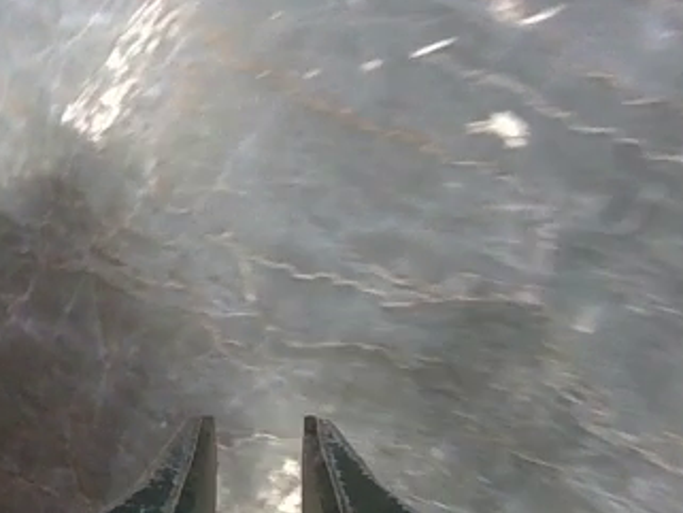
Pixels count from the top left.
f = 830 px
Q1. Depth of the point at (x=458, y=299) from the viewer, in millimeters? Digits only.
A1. 189

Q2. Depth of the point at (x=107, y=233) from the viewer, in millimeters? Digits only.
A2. 191

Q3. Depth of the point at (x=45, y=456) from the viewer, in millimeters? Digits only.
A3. 200

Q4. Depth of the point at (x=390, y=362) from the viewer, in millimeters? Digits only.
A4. 192

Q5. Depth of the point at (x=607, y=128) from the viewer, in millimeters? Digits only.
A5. 182

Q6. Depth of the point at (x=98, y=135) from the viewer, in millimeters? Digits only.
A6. 188

